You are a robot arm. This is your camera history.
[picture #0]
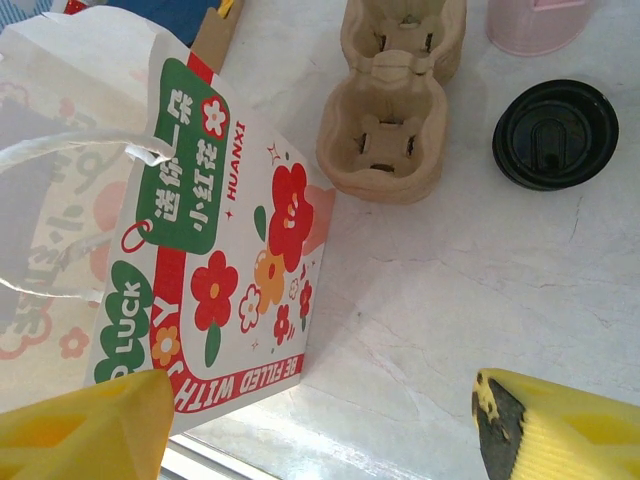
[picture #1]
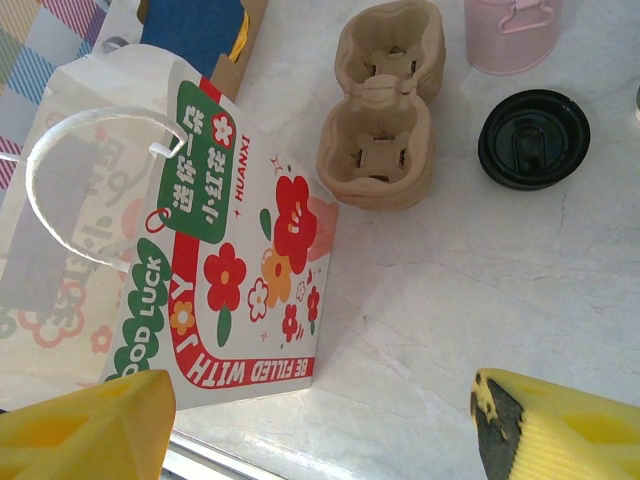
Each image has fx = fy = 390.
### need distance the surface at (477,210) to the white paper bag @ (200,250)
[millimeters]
My estimate is 287 mm.

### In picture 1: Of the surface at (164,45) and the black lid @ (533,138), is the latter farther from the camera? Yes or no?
No

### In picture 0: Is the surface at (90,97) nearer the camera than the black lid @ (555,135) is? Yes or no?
Yes

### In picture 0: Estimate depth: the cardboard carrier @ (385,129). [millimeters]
That's 373 mm.

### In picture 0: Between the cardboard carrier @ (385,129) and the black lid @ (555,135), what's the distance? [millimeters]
I'd say 148 mm.

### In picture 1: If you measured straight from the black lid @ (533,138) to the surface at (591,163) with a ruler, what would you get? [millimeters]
I'd say 61 mm.

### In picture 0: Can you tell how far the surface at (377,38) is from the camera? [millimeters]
Roughly 384 mm.

